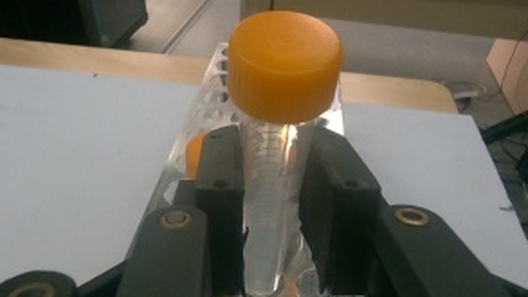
Give your best guess for how wide the orange cap at pixel column 283, row 51 is. (Unit: centimeters) A rough figure will do.
=> 2 cm
